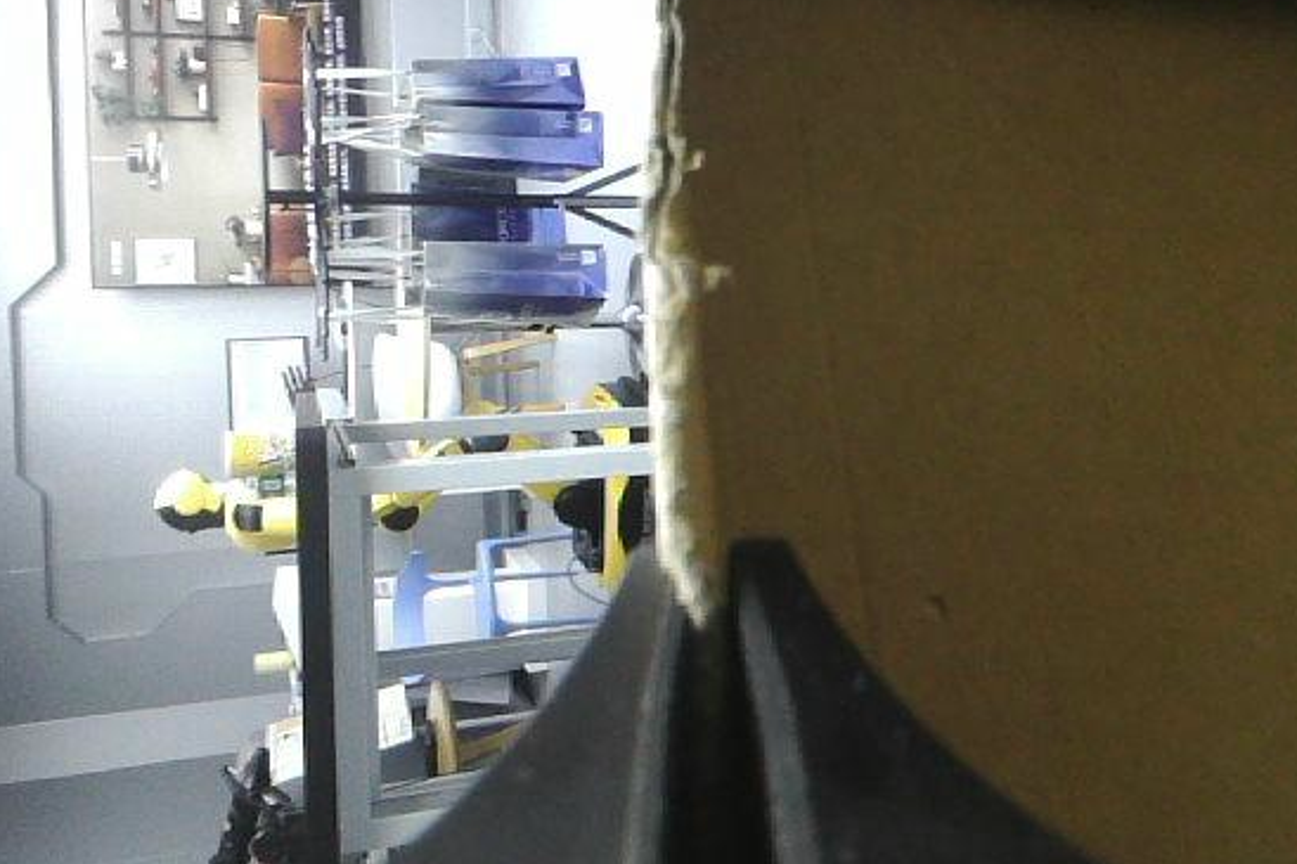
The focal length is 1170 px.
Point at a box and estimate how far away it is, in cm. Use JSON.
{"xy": [441, 81], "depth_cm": 245.3}
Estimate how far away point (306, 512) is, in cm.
178.7
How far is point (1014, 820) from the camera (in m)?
0.070
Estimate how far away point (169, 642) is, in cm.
520.2
